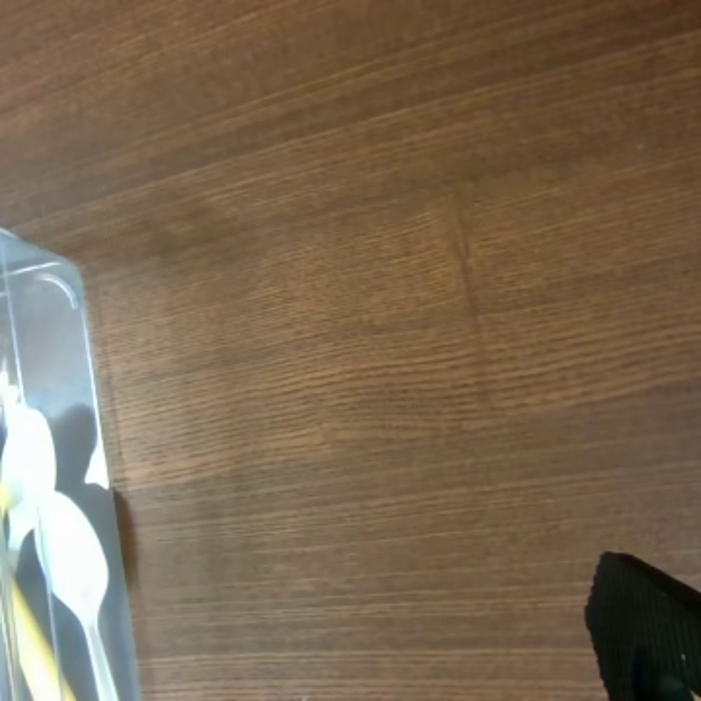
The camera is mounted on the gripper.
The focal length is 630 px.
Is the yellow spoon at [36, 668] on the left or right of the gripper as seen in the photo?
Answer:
left
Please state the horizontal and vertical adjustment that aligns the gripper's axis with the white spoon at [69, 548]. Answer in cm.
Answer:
left by 10.5 centimeters / down by 14.4 centimeters
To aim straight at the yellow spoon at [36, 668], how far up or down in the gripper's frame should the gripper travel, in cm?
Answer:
down by 20.6 centimeters
